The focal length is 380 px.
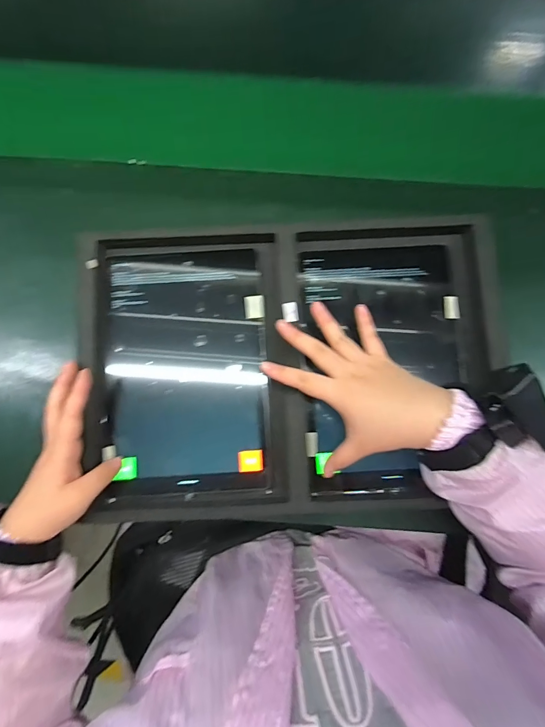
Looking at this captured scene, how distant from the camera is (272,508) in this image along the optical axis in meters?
0.387

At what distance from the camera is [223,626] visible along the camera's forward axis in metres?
0.298

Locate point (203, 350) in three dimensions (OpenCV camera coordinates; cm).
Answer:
(-7.4, -1.5, 40.7)

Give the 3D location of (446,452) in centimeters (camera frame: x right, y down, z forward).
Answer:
(14.3, 7.3, 31.1)

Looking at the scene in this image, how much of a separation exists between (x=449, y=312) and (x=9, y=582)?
1.563 feet

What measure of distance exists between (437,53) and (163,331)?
1.162 m

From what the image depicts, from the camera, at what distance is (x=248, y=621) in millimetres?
304

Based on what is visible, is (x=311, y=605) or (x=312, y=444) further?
(x=312, y=444)

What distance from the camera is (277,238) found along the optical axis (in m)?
0.402

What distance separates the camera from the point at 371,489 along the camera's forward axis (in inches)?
15.41

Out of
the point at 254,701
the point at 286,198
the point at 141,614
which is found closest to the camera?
the point at 254,701

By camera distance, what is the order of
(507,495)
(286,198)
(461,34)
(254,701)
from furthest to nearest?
(461,34) > (286,198) > (507,495) > (254,701)

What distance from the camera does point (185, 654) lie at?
0.280 metres

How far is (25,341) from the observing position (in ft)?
1.442

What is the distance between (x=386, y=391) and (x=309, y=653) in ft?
0.698

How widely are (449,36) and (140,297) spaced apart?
1144 millimetres

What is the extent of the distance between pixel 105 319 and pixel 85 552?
16.54 inches

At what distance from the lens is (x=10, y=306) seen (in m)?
0.443

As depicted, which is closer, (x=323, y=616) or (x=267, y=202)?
(x=323, y=616)

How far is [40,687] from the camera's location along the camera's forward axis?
31.1cm

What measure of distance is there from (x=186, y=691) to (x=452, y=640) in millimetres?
180

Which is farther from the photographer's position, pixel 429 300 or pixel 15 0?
pixel 15 0

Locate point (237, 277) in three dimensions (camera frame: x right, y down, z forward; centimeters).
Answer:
(-3.8, -9.4, 41.4)
